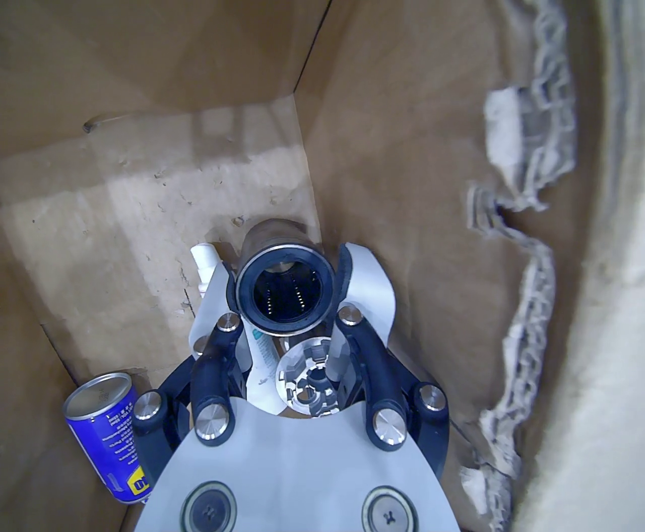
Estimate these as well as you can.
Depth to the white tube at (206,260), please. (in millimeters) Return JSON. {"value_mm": 165}
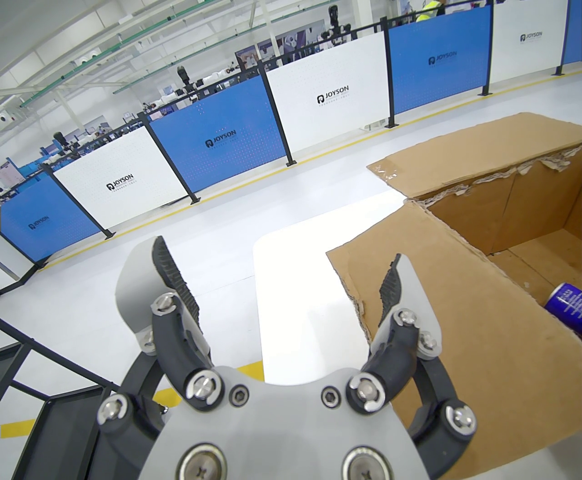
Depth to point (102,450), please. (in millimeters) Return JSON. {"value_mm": 849}
